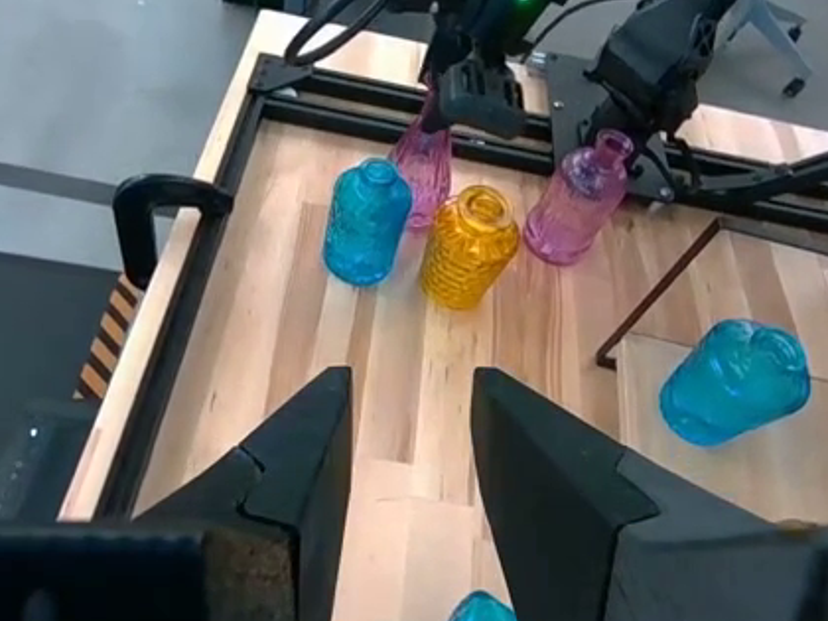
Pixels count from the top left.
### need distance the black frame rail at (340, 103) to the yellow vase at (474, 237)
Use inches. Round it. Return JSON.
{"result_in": 11}

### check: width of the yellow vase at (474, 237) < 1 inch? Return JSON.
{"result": false}

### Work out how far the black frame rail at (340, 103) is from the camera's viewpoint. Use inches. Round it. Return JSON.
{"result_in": 27}

